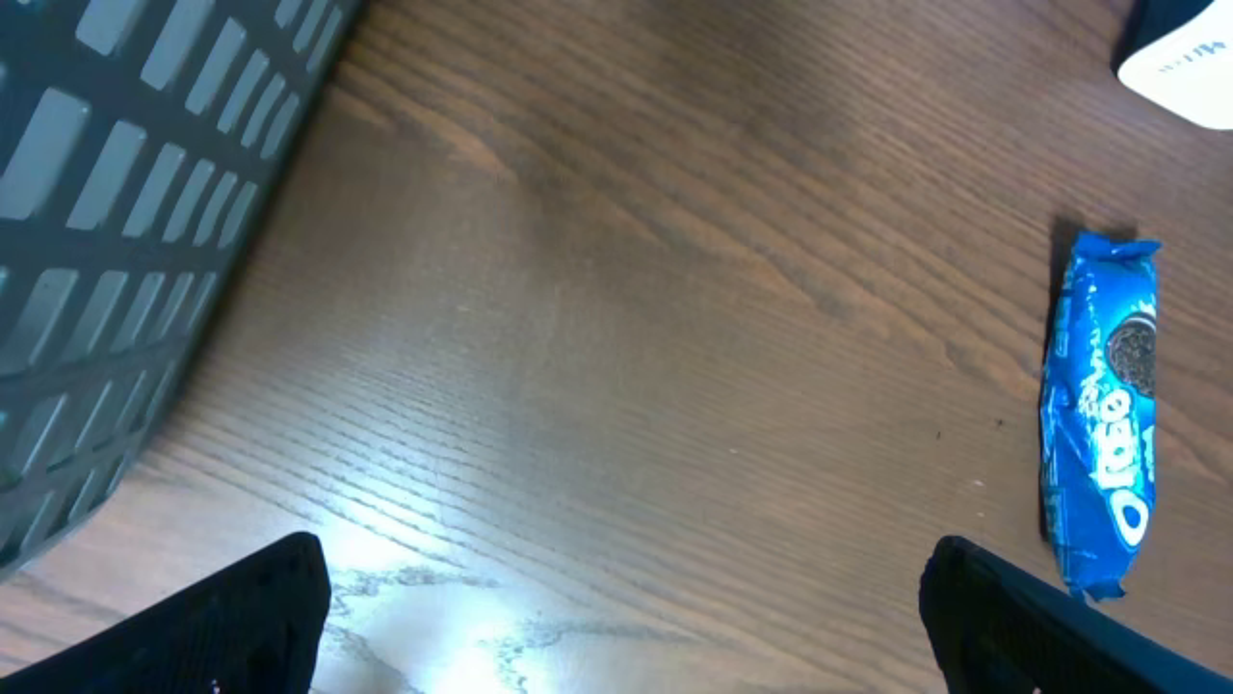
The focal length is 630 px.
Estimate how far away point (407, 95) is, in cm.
27.9
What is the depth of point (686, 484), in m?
0.32
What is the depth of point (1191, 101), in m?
0.34
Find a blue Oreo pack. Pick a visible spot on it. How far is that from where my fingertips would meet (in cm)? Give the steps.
Where the fingertips would meet: at (614, 570), depth ≈ 9.5 cm
Blue Oreo pack: at (1099, 396), depth ≈ 33.0 cm
Ahead = object depth − fingertip depth = 33.0 − 9.5 = 23.5 cm
Right of the fingertips ≈ 25.6 cm
Down from the fingertips ≈ -0.9 cm
Total distance = √(ahead² + right² + down²) = √(23.5² + 25.6² + (-0.9)²) = 34.8 cm
